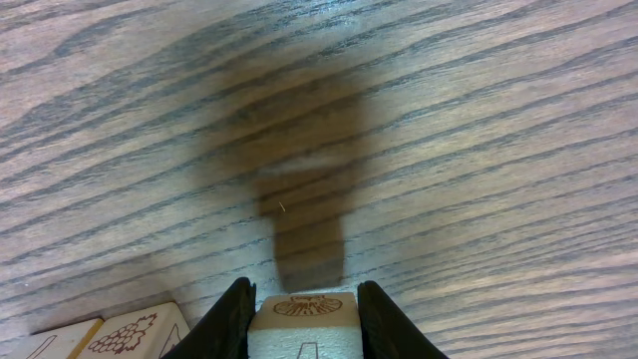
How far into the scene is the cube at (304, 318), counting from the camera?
0.080m

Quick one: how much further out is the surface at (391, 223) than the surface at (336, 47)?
0.020m

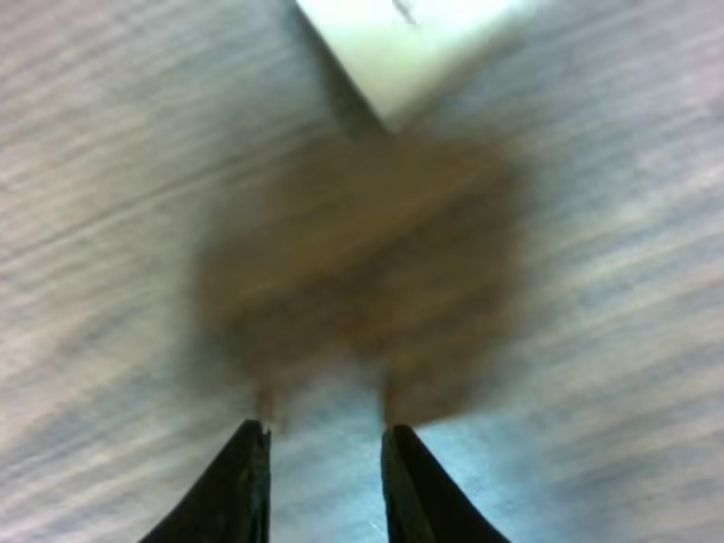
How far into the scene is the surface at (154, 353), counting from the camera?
0.102m

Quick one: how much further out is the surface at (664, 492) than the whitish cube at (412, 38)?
0.024m

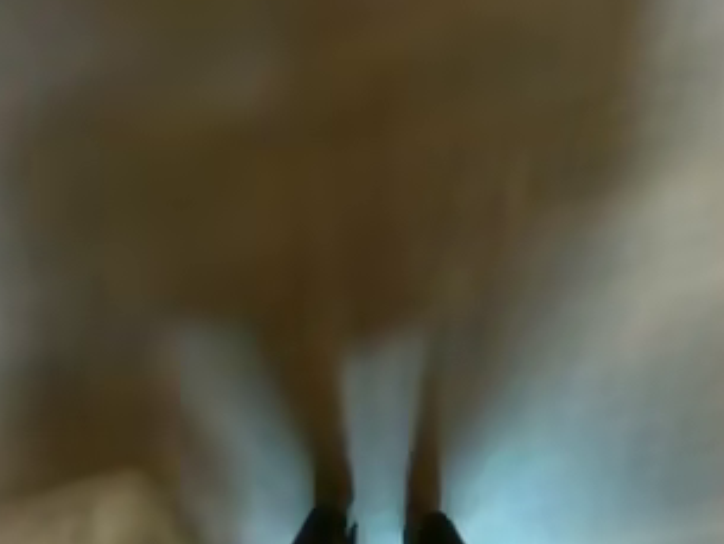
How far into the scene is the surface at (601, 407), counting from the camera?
0.090m

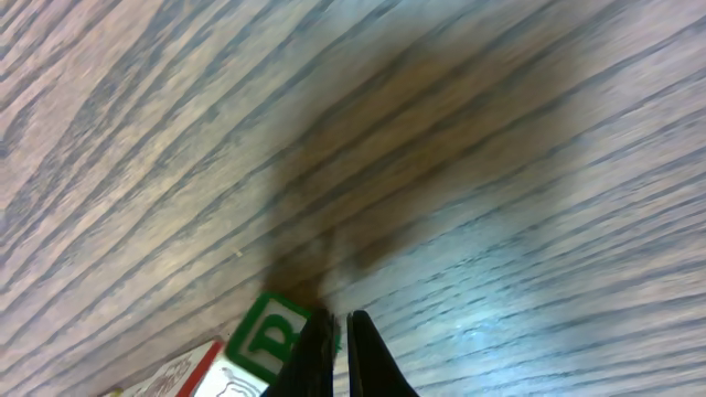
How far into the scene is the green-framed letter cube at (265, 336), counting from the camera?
0.104m

